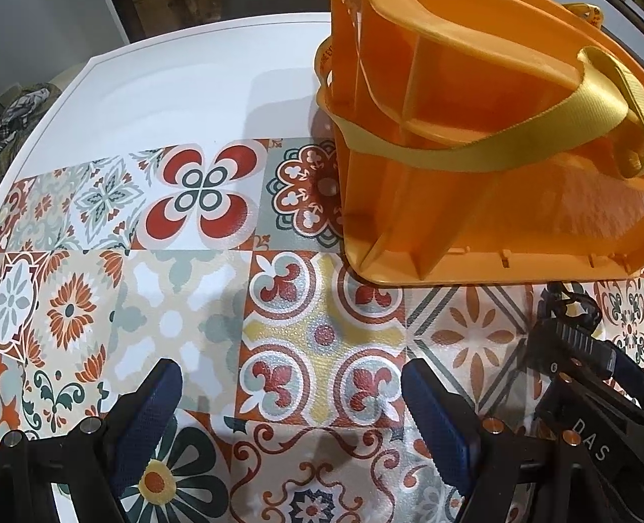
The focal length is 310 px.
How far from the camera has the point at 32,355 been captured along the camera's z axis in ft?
0.500

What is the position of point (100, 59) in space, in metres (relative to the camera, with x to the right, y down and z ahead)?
(-0.368, -0.363, 0.348)

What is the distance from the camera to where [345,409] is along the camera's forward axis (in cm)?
15.2

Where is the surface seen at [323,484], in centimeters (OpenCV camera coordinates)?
(0.4, 11.8, 13.4)

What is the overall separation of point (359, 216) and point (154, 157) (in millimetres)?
182

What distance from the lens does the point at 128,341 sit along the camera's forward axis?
163 mm

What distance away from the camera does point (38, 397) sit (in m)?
0.140

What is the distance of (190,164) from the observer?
0.730 ft

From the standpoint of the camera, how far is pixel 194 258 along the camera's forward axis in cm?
18.7

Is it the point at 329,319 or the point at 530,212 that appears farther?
the point at 329,319

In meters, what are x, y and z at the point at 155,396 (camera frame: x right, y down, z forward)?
(-0.053, 0.044, 0.083)

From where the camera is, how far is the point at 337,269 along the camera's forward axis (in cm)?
18.5

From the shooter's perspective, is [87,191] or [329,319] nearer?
[329,319]

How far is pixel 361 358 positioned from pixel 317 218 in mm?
92

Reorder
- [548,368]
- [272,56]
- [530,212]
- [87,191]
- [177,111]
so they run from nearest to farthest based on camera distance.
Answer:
[530,212] < [548,368] < [87,191] < [177,111] < [272,56]

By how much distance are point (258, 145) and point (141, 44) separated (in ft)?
1.242

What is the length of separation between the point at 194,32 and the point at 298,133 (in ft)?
1.055

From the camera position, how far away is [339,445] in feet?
0.470

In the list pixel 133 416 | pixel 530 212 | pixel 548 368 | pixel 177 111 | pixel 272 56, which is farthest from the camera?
pixel 272 56

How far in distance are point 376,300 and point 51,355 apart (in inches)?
9.22

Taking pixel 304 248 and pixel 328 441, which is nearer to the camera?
pixel 328 441

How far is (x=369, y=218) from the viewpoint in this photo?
174mm

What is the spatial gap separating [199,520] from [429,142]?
0.687 feet
